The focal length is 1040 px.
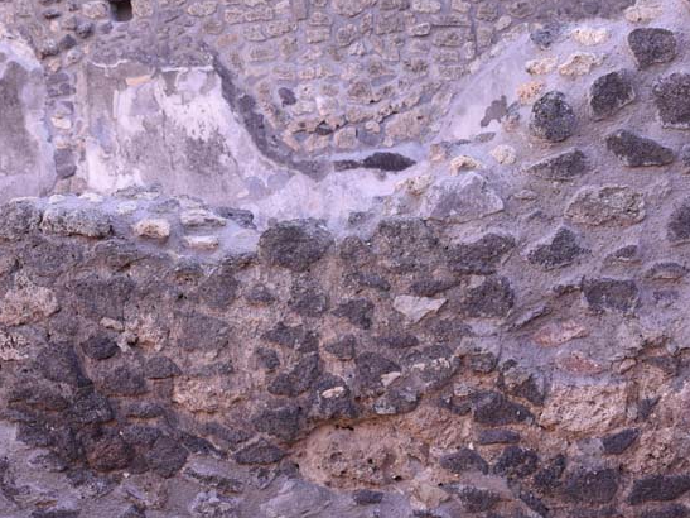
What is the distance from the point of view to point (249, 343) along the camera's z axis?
267 cm

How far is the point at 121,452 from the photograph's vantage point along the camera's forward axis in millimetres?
2757

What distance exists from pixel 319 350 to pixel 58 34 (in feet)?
12.0

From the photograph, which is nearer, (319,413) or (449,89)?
(319,413)

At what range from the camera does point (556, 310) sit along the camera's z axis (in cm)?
259

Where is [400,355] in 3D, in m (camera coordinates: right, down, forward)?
(0.14, 0.24, 2.63)

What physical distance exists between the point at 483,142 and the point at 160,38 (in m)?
3.34

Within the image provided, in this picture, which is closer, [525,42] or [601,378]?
[601,378]

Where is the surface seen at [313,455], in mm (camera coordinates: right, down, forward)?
(-83, 515, 2713)

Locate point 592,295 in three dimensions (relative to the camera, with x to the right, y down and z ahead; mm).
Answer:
(602, 89, 2571)

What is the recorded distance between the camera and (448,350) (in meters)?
2.60

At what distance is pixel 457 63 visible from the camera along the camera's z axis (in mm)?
5653

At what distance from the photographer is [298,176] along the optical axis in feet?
18.7

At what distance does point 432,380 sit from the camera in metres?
2.61

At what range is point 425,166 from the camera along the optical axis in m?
2.73

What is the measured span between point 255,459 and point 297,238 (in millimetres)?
593

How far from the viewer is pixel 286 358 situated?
2.66 meters

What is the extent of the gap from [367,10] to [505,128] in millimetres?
3124

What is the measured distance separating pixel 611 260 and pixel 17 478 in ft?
5.46

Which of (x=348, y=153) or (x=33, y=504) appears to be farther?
(x=348, y=153)

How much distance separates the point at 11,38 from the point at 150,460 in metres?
3.65
